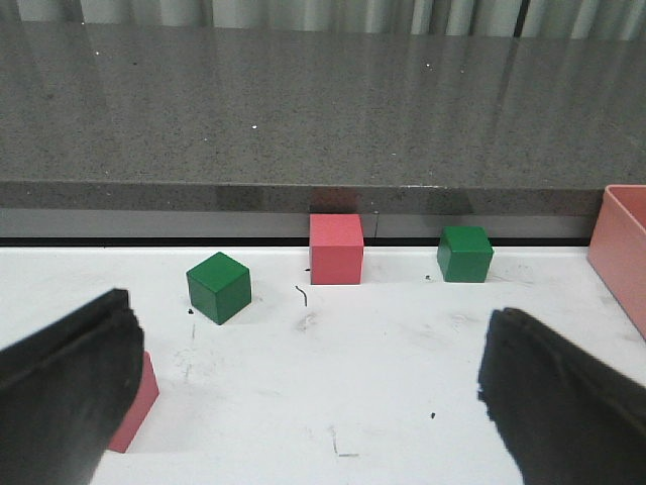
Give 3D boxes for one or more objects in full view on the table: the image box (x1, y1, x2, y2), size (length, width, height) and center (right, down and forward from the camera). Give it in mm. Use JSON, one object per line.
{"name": "green block", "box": [187, 253, 251, 324], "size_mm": [50, 49, 48], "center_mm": [-110, 53, 534]}

